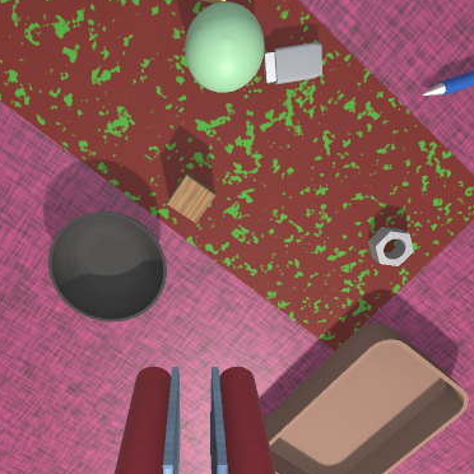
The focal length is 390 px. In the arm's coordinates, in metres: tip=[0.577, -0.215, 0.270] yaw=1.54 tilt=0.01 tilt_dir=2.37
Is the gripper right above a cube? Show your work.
Cube: at (191, 196)
Going straight down, the gripper lands at: (193, 195)
Offset right in the image ≈ -0.002 m
Offset up in the image ≈ -0.001 m
Image right, in the arm's axes = (cos(yaw), sin(yaw)) = (cos(1.54), sin(1.54)) = (0.031, 1.000)
Image up, in the arm's axes = (-sin(yaw), cos(yaw)) = (-1.000, 0.031)
Move = offset right × image right + offset up × image up = -0.002 × (0.031, 1.000) + (-0.001) × (-1.000, 0.031) = (0.001, -0.002) m
Target = tip + move = (0.577, -0.215) + (0.001, -0.002) = (0.578, -0.217) m
Length of the move = √(0.001² + (-0.002)²) = 0.002 m
Lined up (within 0.02 m)? 0.002 < 0.02, so yes
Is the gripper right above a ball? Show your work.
Ball: at (224, 46)
Going straight down, the gripper lands at: (193, 195)
Offset right in the image ≈ 0.021 m
Offset up in the image ≈ 0.107 m
Image right, in the arm's axes = (cos(yaw), sin(yaw)) = (cos(1.54), sin(1.54)) = (0.031, 1.000)
Image up, in the arm's axes = (-sin(yaw), cos(yaw)) = (-1.000, 0.031)
Move = offset right × image right + offset up × image up = 0.021 × (0.031, 1.000) + 0.107 × (-1.000, 0.031) = (-0.106, 0.024) m
Target = tip + move = (0.577, -0.215) + (-0.106, 0.024) = (0.471, -0.191) m
Length of the move = √((-0.106)² + 0.024²) = 0.109 m
Lined up (within 0.02 m)? 0.109 ≥ 0.02, so no
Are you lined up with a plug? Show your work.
Plug: at (293, 63)
Going straight down, the gripper lands at: (193, 195)
Offset right in the image ≈ 0.080 m
Offset up in the image ≈ 0.103 m
Image right, in the arm's axes = (cos(yaw), sin(yaw)) = (cos(1.54), sin(1.54)) = (0.031, 1.000)
Image up, in the arm's axes = (-sin(yaw), cos(yaw)) = (-1.000, 0.031)
Move = offset right × image right + offset up × image up = 0.080 × (0.031, 1.000) + 0.103 × (-1.000, 0.031) = (-0.101, 0.083) m
Target = tip + move = (0.577, -0.215) + (-0.101, 0.083) = (0.476, -0.132) m
Length of the move = √((-0.101)² + 0.083²) = 0.131 m
Lined up (within 0.02 m)? 0.131 ≥ 0.02, so no
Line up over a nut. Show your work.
Nut: at (396, 252)
Going straight down, the gripper lands at: (193, 195)
Offset right in the image ≈ 0.195 m
Offset up in the image ≈ -0.059 m
Image right, in the arm's axes = (cos(yaw), sin(yaw)) = (cos(1.54), sin(1.54)) = (0.031, 1.000)
Image up, in the arm's axes = (-sin(yaw), cos(yaw)) = (-1.000, 0.031)
Move = offset right × image right + offset up × image up = 0.195 × (0.031, 1.000) + (-0.059) × (-1.000, 0.031) = (0.065, 0.193) m
Target = tip + move = (0.577, -0.215) + (0.065, 0.193) = (0.642, -0.022) m
Length of the move = √(0.065² + 0.193²) = 0.204 m
Lined up already (within 0.02 m)? 0.204 ≥ 0.02, so no
